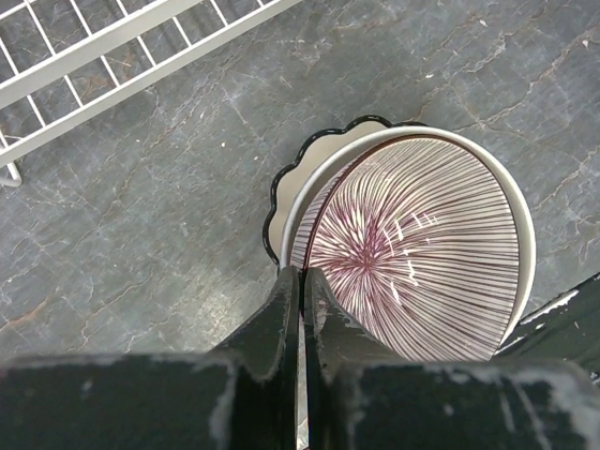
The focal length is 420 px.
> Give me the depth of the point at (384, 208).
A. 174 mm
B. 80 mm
A
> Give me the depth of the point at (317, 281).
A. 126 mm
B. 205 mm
A
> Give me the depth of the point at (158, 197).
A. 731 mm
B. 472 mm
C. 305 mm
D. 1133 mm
C
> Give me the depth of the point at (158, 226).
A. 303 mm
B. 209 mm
A
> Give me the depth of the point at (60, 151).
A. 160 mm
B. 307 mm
B
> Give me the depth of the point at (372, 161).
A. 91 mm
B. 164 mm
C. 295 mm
B
